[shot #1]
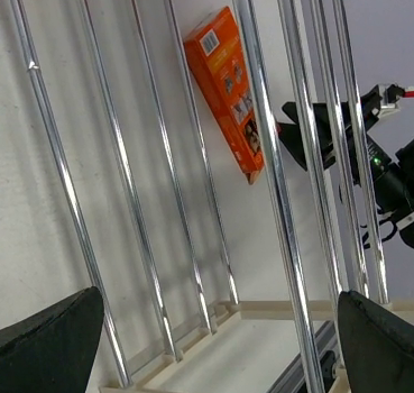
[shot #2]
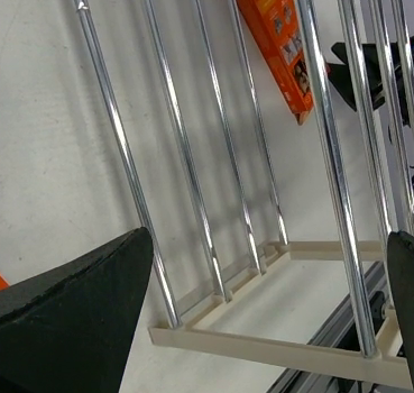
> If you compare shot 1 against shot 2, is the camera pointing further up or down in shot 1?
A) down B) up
B)
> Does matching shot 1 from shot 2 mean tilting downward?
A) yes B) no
B)
